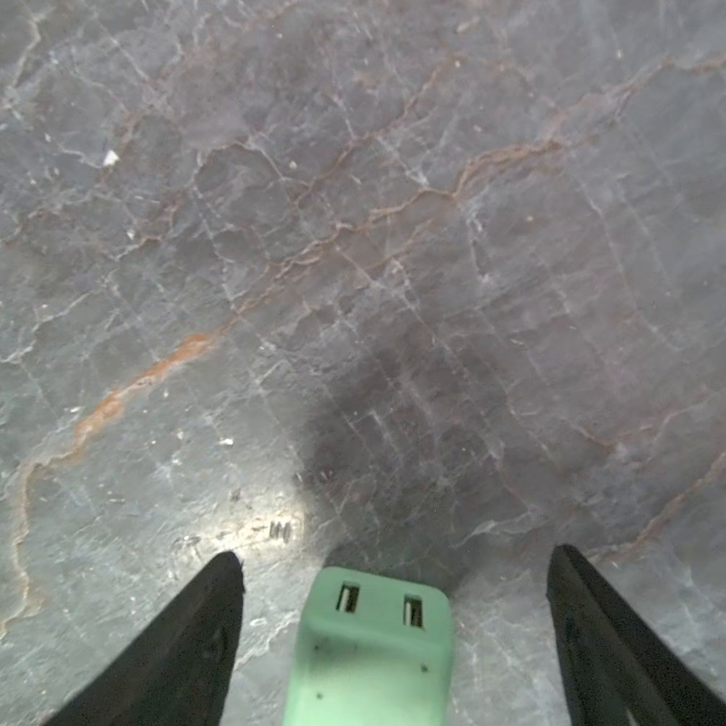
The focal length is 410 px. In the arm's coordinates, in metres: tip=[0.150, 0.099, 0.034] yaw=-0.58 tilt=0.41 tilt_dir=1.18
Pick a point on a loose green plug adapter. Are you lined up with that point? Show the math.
Loose green plug adapter: pixel (372, 641)
Going straight down, the gripper lands at: (400, 525)
Offset right in the picture ≈ -0.005 m
Offset up in the picture ≈ -0.018 m
Picture right, in the arm's axes = (cos(yaw), sin(yaw)) = (cos(-0.58), sin(-0.58)) = (0.836, -0.548)
Picture up, in the arm's axes = (-sin(yaw), cos(yaw)) = (0.548, 0.836)
Move = offset right * picture right + offset up * picture up = -0.005 * (0.836, -0.548) + (-0.018) * (0.548, 0.836) = (-0.014, -0.012) m
Goal = tip + move = (0.150, 0.099) + (-0.014, -0.012) = (0.136, 0.087) m
Length of the move = sqrt((-0.014)^2 + (-0.012)^2) = 0.018 m
Lined up (within 0.02 m)? 0.018 < 0.02, so yes
